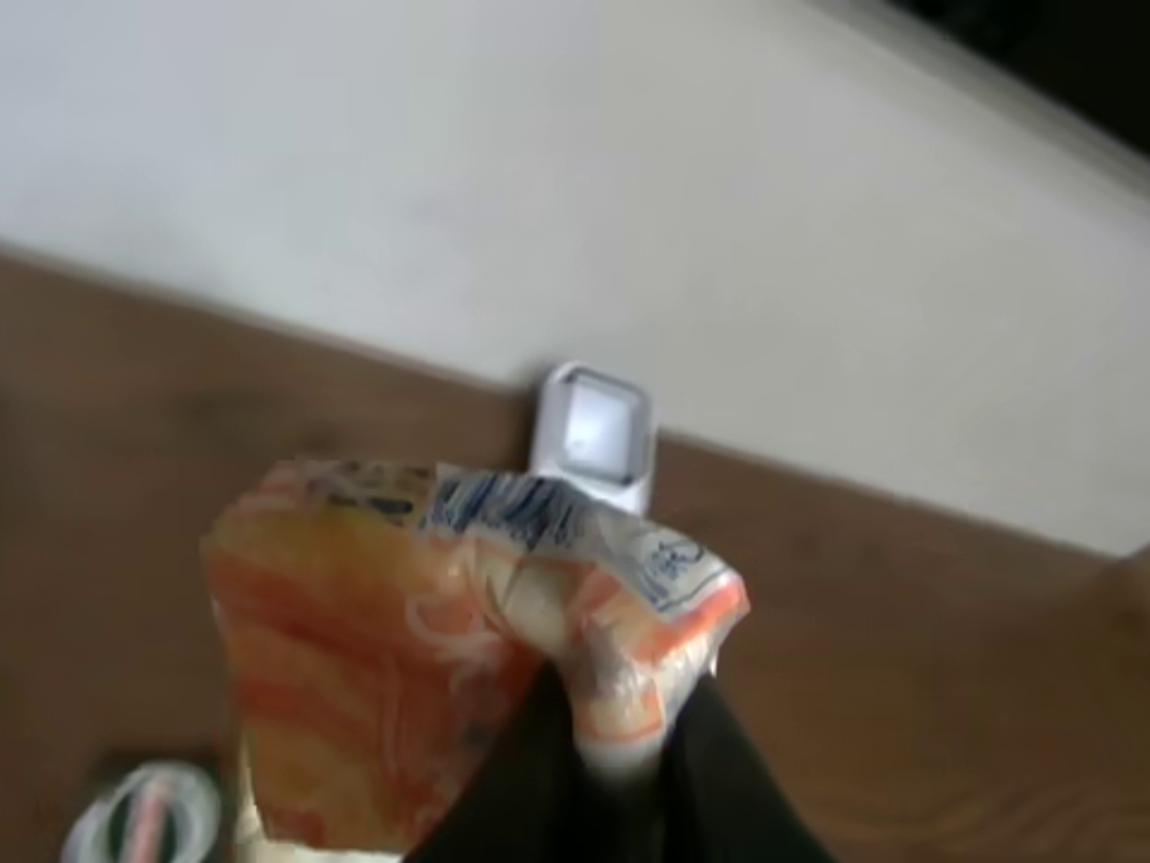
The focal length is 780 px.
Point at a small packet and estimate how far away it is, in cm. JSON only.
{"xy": [406, 578], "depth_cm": 9.1}
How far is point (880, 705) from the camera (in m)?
0.662
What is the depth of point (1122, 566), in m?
1.002
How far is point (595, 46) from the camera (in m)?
0.458
